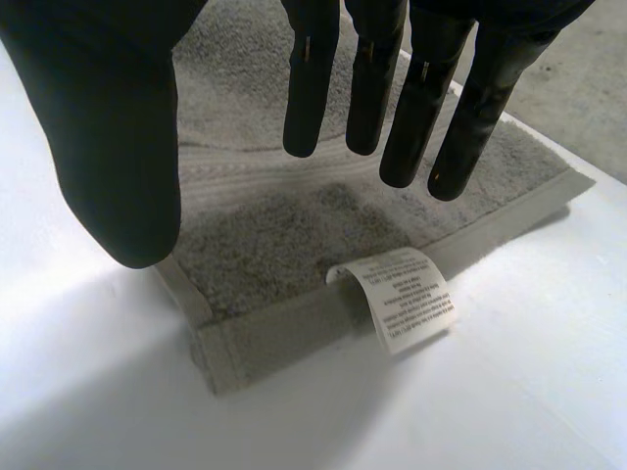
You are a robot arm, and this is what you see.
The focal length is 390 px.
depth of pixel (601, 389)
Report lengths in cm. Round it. 17 cm.
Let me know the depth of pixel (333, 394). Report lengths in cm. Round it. 12 cm.
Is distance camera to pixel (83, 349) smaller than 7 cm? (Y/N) N.
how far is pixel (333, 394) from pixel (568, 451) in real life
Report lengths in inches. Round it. 4 in.
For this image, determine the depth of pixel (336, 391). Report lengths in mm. 121 mm.
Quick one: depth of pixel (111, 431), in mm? 95 mm.
